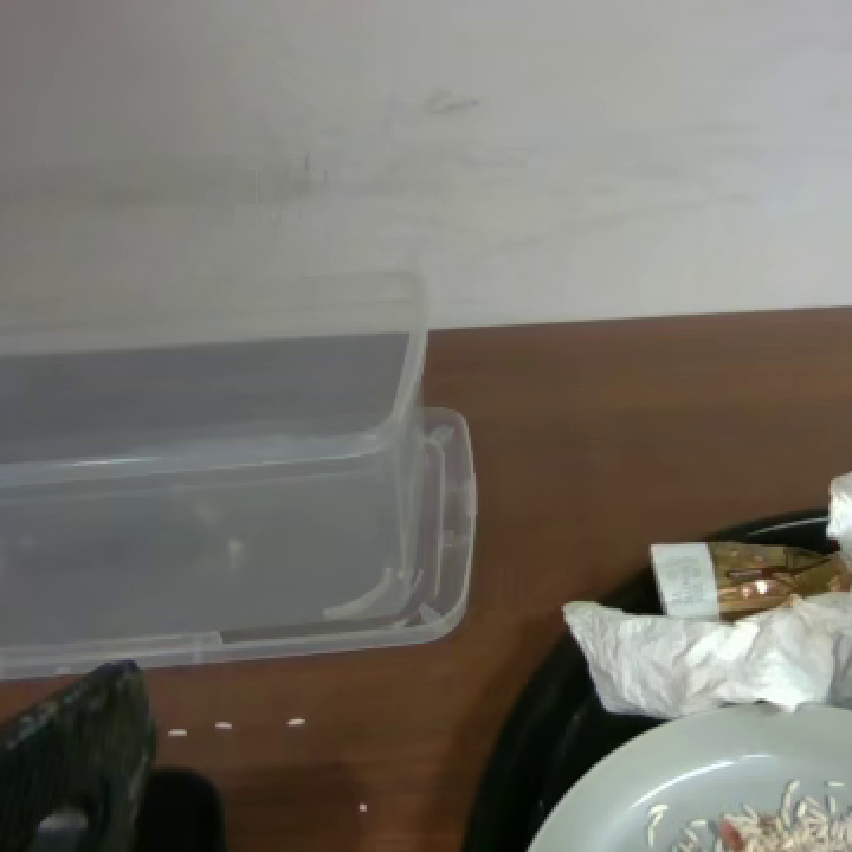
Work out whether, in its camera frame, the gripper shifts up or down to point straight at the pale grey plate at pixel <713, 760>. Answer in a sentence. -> It's down.
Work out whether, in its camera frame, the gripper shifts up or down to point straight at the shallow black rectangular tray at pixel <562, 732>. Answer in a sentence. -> It's down.
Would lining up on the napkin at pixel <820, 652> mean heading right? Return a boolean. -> true
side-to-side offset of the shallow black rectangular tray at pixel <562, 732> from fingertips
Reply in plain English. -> Roughly 0.5 in to the right for the shallow black rectangular tray at pixel <562, 732>.
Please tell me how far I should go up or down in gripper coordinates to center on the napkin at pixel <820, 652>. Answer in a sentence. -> The TCP, moving up or down in the gripper's own frame to center on the napkin at pixel <820, 652>, needs to go 4.6 in down.
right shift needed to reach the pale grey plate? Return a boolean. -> true
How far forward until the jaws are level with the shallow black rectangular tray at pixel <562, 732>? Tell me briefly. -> Still 5.3 in.
